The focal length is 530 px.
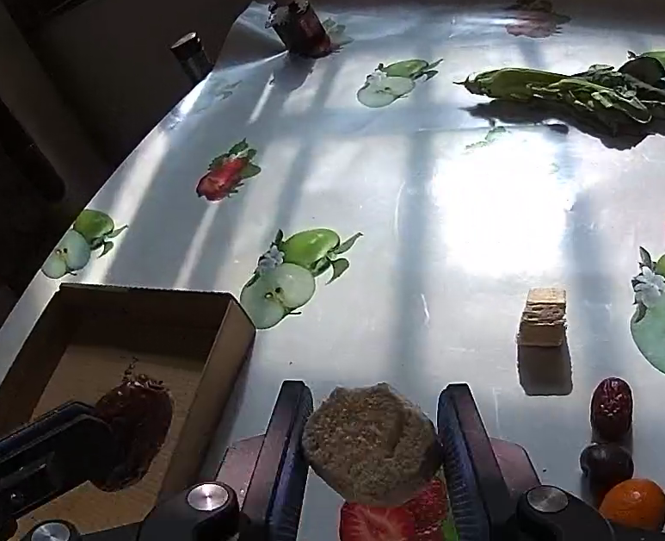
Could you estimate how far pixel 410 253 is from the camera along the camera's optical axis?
34.7 centimetres

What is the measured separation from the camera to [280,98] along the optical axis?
0.57 meters

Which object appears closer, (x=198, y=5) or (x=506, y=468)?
(x=506, y=468)

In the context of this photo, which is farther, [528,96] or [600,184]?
[528,96]

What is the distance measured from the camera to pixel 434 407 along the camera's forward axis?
270mm

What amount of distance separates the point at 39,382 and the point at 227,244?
20.2cm

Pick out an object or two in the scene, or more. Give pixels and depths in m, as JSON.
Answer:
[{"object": "rough tan chunk", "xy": [374, 444], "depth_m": 0.102}]

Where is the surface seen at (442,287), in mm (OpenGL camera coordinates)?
(67, -10, -319)

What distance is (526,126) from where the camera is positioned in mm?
392

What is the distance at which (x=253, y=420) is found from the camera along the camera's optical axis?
0.31 meters

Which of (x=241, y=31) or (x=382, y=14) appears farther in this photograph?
(x=241, y=31)

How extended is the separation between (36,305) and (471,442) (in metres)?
0.47

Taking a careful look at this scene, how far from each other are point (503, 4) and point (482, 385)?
18.36 inches

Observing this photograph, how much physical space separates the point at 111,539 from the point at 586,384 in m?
0.24

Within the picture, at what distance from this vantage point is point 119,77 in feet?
5.75

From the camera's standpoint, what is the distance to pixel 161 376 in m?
0.35

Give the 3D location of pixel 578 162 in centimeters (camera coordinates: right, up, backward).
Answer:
(17.6, 7.7, -34.4)

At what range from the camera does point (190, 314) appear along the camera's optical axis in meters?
0.36
